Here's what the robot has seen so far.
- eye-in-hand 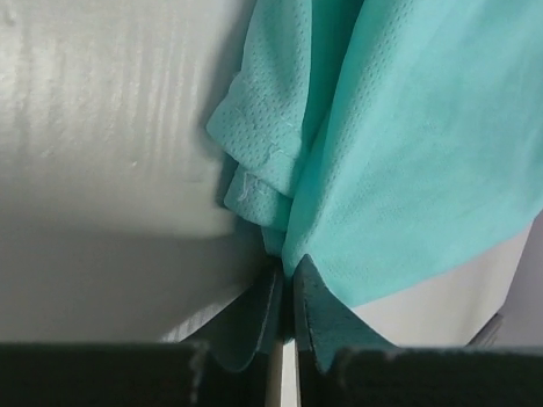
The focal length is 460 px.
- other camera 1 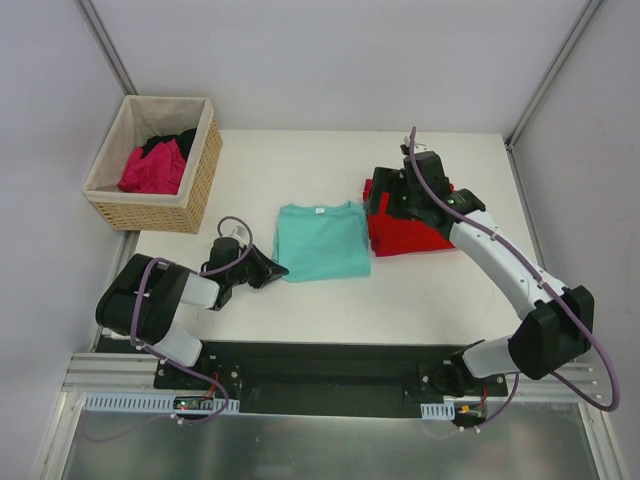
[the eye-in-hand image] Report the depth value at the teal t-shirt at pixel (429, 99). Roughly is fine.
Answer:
164 mm.
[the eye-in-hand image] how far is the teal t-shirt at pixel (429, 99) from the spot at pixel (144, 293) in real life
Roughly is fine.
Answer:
120 mm.
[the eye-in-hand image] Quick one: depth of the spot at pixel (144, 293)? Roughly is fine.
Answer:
107 mm.
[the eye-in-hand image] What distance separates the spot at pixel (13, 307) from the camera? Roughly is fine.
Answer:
84 mm.
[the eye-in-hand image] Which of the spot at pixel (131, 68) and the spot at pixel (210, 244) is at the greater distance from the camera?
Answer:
The spot at pixel (210, 244).
